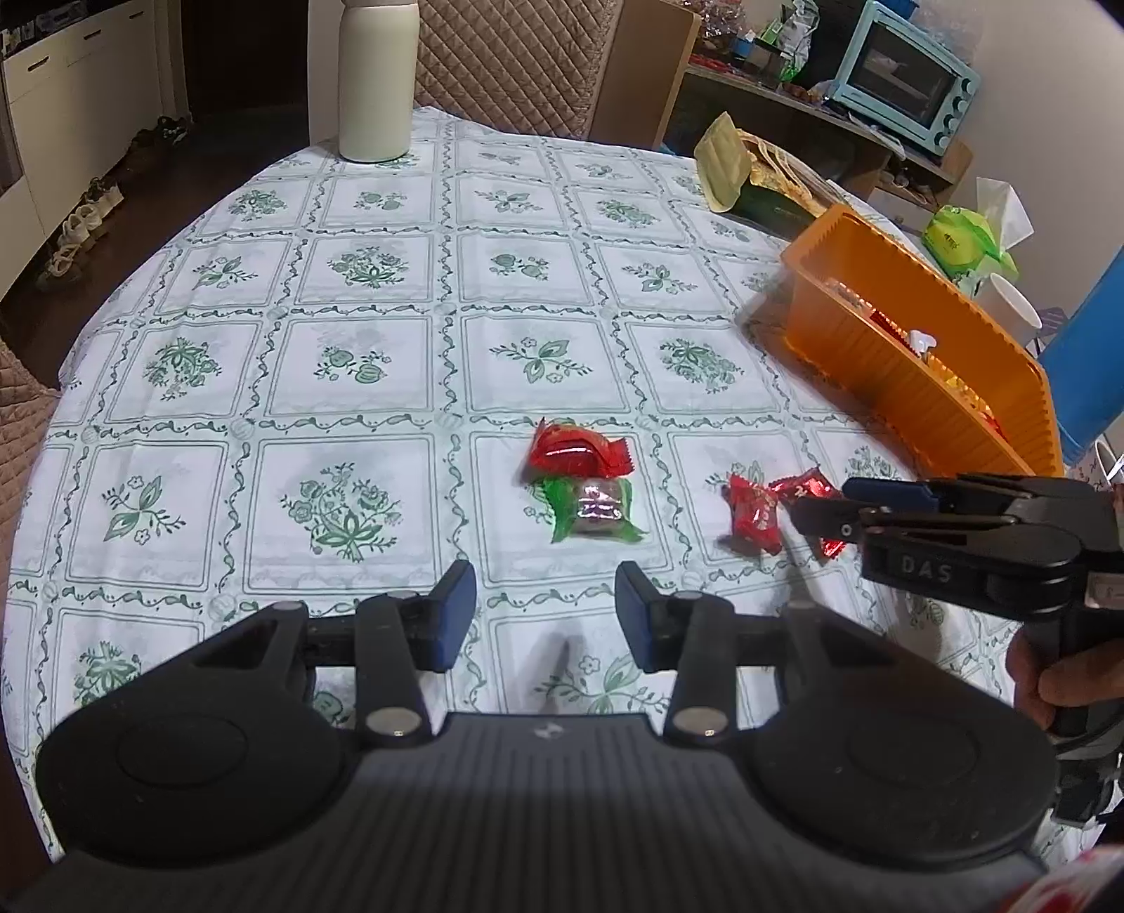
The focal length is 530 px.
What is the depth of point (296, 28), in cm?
172.4
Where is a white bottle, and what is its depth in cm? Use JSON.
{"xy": [376, 29], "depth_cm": 29.9}
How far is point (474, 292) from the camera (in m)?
0.31
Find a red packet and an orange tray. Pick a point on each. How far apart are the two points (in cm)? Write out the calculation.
Red packet: pixel (560, 448), depth ≈ 23.0 cm
Orange tray: pixel (856, 353), depth ≈ 29.8 cm
Difference across the image ≈ 20.6 cm
Depth difference = 29.8 - 23.0 = 6.8 cm
Straight-line distance = sqrt(difference across the image^2 + depth difference^2) = sqrt(20.6^2 + 6.8^2) = 21.7 cm
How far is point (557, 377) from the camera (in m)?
0.28
